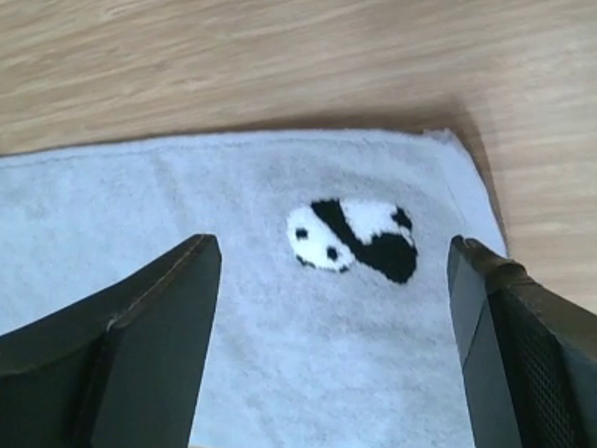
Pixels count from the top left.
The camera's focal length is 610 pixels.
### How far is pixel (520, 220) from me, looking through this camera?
~0.254 m

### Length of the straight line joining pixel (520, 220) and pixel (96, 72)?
~0.209 m

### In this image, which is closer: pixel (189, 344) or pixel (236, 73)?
pixel (189, 344)

